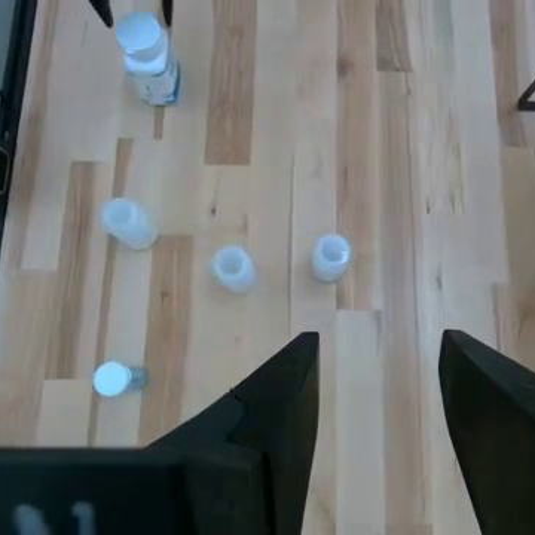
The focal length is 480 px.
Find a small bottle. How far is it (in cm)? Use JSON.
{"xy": [153, 67], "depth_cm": 44.2}
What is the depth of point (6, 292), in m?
0.448
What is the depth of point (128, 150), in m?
0.486
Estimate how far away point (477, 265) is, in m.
0.488
